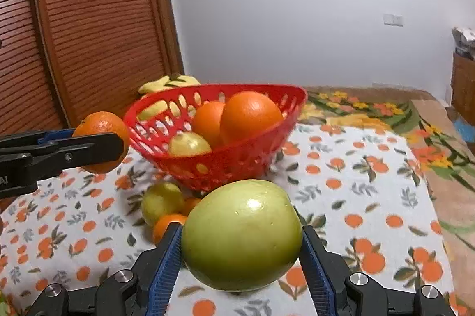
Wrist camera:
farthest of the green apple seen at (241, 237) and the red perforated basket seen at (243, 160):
The red perforated basket.
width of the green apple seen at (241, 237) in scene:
5 cm.
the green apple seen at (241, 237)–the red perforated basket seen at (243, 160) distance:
17 cm.
